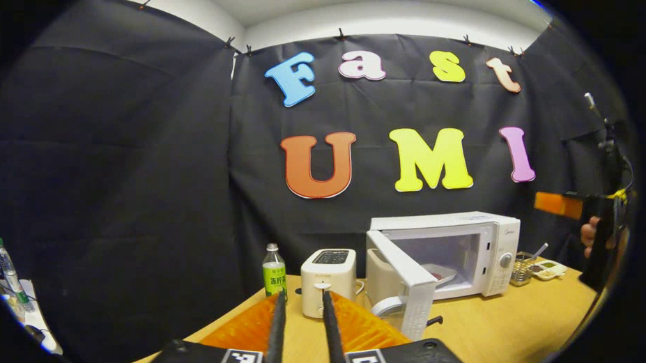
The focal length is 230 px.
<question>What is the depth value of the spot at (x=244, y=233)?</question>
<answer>87.1 cm</answer>
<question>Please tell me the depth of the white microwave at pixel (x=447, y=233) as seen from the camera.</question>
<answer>44.0 cm</answer>
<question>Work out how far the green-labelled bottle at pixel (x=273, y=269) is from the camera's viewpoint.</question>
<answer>49.3 cm</answer>
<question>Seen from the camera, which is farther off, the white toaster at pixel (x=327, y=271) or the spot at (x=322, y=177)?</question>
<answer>the spot at (x=322, y=177)</answer>
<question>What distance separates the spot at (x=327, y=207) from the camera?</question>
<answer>84.5 cm</answer>
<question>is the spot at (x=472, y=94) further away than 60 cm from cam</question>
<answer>yes</answer>
